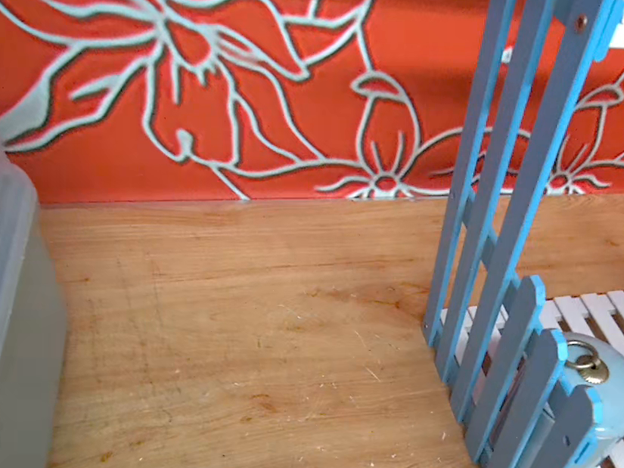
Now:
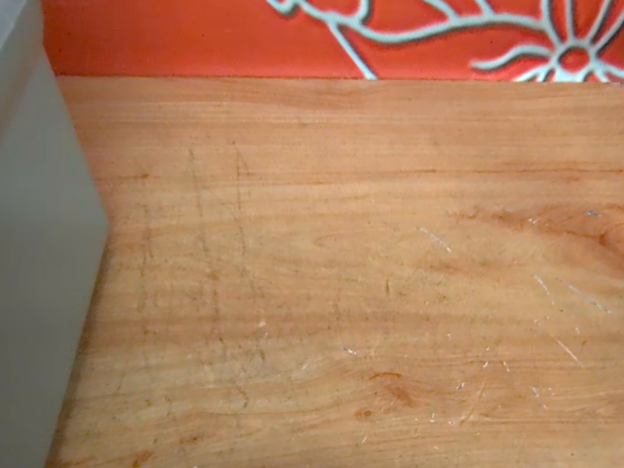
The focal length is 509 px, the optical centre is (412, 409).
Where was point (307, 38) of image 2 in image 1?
[197, 177]
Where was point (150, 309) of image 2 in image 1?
[101, 367]
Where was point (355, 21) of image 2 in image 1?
[230, 165]
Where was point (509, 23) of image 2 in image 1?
[337, 163]
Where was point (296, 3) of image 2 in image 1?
[187, 156]
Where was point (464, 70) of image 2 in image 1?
[311, 192]
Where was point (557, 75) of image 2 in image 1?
[376, 193]
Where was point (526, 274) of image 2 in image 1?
[348, 329]
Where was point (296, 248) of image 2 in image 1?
[197, 322]
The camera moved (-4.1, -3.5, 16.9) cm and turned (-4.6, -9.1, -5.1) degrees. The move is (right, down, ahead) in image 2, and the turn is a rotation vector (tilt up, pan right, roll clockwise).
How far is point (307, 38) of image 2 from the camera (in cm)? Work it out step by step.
Same point in image 1: (197, 177)
Lens distortion: small, but non-square pixels can throw off triangulation
Depth by eye ≈ 35.9 cm
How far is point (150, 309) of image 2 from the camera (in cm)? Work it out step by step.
Same point in image 1: (101, 367)
Lens distortion: small, but non-square pixels can throw off triangulation
Depth by eye ≈ 25.2 cm
